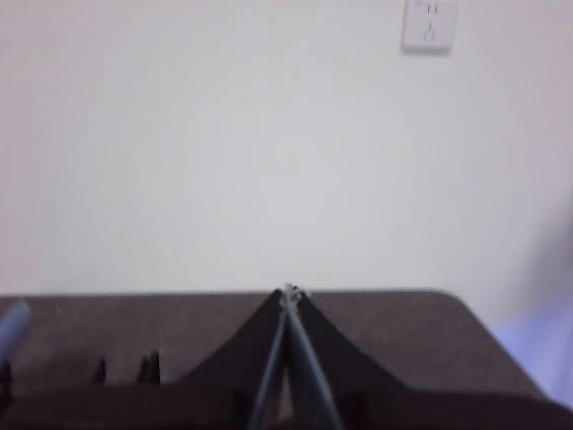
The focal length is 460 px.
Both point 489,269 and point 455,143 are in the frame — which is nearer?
point 455,143

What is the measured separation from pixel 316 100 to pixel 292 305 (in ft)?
2.402

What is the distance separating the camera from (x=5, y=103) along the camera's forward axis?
768 mm

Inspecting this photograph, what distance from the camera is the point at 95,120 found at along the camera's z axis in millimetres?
790

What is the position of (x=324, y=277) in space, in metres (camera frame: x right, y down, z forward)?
(0.075, 0.124, 0.917)

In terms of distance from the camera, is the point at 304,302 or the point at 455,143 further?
the point at 455,143

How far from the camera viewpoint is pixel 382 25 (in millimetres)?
782

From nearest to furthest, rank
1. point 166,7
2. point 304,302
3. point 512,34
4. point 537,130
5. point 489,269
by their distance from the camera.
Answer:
point 304,302 < point 166,7 < point 512,34 < point 537,130 < point 489,269

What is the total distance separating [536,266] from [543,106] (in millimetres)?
322

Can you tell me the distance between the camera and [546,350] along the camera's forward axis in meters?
1.006

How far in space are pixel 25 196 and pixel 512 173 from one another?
0.895 meters

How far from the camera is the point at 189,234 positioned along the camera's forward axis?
868 millimetres

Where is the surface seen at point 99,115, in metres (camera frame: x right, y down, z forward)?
(-0.317, -0.169, 0.789)

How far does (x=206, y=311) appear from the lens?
0.839 metres

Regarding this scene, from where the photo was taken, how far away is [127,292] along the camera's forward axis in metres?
0.893

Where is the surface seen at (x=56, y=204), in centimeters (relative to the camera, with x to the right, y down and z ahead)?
(-40.9, -1.8, 82.9)

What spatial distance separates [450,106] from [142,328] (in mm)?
665

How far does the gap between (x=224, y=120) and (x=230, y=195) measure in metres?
0.138

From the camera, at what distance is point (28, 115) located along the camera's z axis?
777 millimetres

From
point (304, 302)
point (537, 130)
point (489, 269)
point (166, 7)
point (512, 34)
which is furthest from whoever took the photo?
point (489, 269)

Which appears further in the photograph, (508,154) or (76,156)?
(508,154)

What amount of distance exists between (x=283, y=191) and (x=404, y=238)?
0.260m

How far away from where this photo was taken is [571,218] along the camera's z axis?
3.010ft
